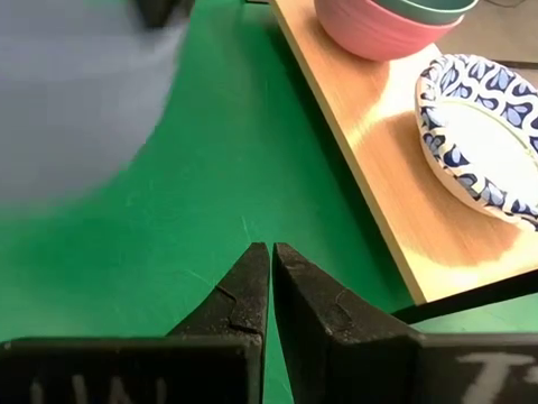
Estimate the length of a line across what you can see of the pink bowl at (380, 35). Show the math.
True size ~ 10.7 cm
Opposite edges: (319, 21), (435, 41)
Size in pixels = sqrt((435 - 319)**2 + (41 - 21)**2) = 118 px
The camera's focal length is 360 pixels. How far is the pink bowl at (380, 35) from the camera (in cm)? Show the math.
Depth = focal length * true size / size in pixels = 360 * 10.7 / 118 = 32.6 cm
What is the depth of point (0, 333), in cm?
21.7
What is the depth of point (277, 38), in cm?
42.5
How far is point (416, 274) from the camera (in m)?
0.268
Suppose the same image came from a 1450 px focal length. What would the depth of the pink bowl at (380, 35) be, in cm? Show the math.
Depth = focal length * true size / size in pixels = 1450 * 10.7 / 118 = 131.5 cm
